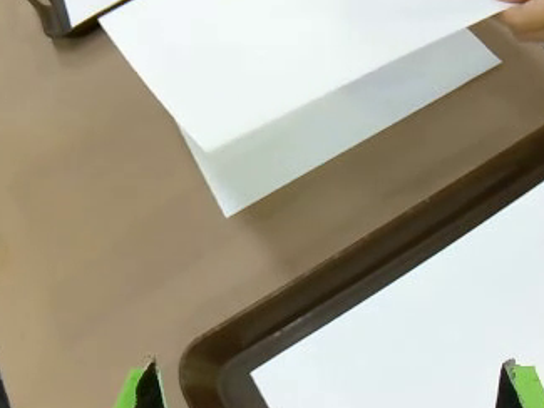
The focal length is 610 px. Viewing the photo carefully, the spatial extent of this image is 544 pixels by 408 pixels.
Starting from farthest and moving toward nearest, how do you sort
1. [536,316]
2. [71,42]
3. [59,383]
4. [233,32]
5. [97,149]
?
[71,42] → [97,149] → [59,383] → [233,32] → [536,316]

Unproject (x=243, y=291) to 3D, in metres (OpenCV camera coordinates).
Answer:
(-0.024, 0.071, 0.488)

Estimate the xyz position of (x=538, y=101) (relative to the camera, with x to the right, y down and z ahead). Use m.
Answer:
(0.238, -0.093, 0.502)

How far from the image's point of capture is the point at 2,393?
63.8cm

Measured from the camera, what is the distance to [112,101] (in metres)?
0.63

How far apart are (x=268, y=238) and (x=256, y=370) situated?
0.11m

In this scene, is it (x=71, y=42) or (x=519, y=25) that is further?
(x=71, y=42)

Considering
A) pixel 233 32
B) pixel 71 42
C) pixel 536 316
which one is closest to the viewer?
pixel 536 316

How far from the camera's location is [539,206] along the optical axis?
0.45 m

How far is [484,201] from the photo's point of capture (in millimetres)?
462

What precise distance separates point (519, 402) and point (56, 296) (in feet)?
1.62

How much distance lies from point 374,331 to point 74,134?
37.9cm

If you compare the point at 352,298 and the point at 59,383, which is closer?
the point at 352,298

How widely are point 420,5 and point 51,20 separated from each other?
488mm

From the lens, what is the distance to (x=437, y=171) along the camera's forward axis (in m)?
0.49

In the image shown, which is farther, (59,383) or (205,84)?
(59,383)

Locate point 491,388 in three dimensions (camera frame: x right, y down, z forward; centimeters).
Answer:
(15.4, 13.3, 39.6)

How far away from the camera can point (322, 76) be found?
16.14 inches

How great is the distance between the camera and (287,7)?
445 mm

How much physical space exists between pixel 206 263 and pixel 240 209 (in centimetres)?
5.5

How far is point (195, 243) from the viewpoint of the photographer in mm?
522

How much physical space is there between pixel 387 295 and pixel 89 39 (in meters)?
0.47

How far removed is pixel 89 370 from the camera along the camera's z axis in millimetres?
489
